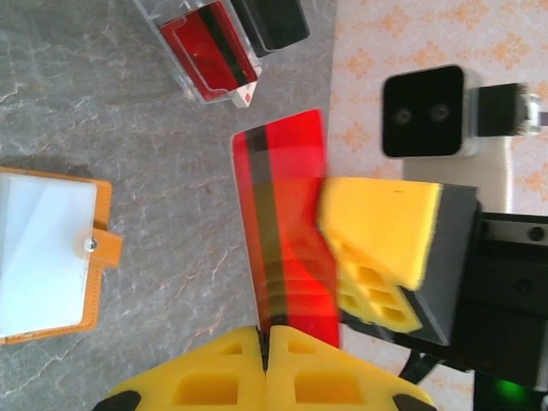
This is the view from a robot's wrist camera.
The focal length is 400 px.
### For this image, determine the depth of the point at (282,316). Answer in a sentence.
The distance from the camera to the point at (282,316) comes out to 4.3 in.

### Tell me the distance between the point at (24,183) and the point at (398,169). Use a full sentence.
A straight line from the point at (24,183) to the point at (398,169) would be 24.5 in long.

### Okay, the point at (416,124) versus the point at (398,169): which one's closer to the camera? Use a full sentence.
The point at (416,124) and the point at (398,169) differ in depth, and the closer of them is the point at (416,124).

### Any idea how far the point at (416,124) is from the point at (220,384)? Use a full sentence.
Measured point to point, the point at (416,124) and the point at (220,384) are 6.2 in apart.

